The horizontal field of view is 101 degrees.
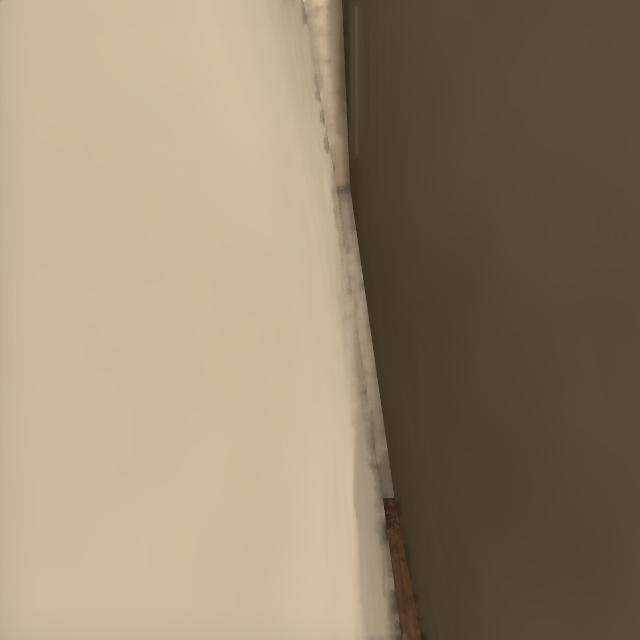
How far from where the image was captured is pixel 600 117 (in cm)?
7.6

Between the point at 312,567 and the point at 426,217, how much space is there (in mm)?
266

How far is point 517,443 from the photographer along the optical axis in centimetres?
14.7

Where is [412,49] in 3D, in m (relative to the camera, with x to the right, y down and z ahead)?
(0.079, -0.231, 0.221)

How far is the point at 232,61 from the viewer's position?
0.067 meters

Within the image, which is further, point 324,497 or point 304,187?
point 304,187

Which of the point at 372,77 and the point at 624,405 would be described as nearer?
the point at 624,405

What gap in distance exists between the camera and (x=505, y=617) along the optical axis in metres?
0.201

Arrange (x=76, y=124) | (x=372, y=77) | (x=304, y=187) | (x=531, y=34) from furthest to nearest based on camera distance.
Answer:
(x=372, y=77), (x=304, y=187), (x=531, y=34), (x=76, y=124)

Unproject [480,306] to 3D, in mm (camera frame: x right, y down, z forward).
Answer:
(103, -9, 167)

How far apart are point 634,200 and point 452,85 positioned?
14.5 cm

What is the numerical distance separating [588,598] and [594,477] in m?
0.061

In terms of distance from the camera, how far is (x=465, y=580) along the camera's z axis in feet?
0.994

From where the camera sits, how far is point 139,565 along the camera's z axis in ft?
0.076

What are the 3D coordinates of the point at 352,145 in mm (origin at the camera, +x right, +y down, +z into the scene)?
(136, -729, 1085)

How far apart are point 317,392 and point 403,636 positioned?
2106 mm

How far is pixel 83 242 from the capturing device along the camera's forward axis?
22 millimetres

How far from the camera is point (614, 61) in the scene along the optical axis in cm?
7.0

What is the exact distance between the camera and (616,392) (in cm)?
8.4

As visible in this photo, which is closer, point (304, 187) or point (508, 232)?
point (508, 232)

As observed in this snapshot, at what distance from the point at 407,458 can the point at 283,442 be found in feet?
2.650

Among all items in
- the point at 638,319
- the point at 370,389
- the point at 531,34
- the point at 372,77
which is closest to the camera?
the point at 638,319

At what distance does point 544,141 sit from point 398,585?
2303 mm
